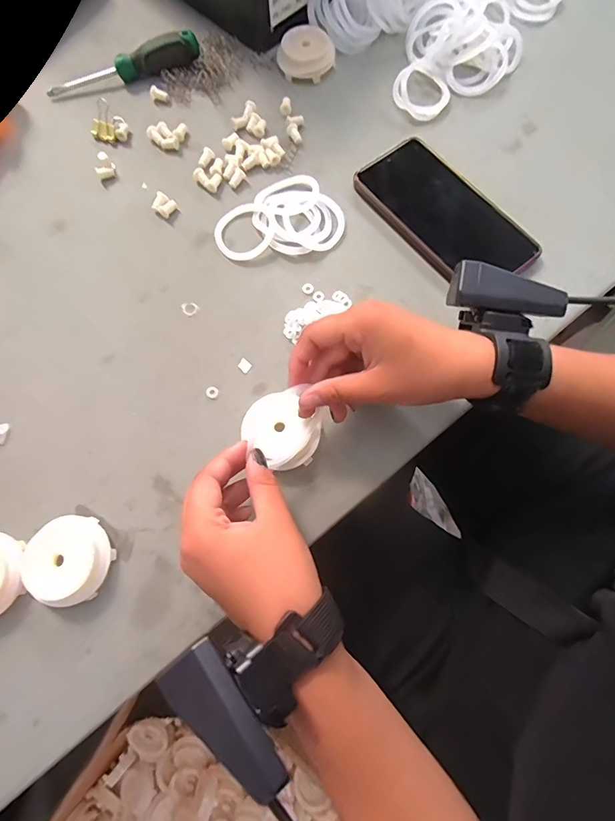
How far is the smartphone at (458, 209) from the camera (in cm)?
37.1
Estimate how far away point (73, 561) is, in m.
0.279
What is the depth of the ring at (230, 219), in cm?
37.2
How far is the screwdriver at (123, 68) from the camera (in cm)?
42.3
